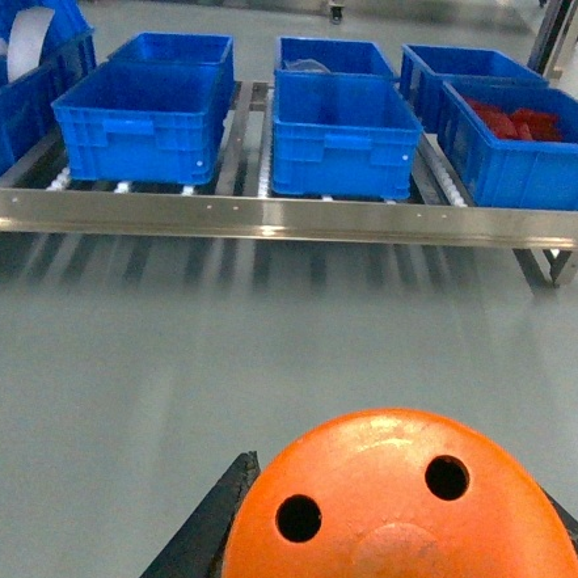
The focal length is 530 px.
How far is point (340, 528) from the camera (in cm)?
6.6
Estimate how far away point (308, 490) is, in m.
0.069
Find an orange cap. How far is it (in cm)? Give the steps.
Position in the image: (404, 524)
Edge pixels: (235, 519), (560, 519)
Apparent size = 560 - 235 = 325 px
Actual size ≈ 4.4 cm
Depth = focal length × actual size / apparent size = 530 × 4.4 / 325 = 7.2 cm
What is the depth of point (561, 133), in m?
1.495
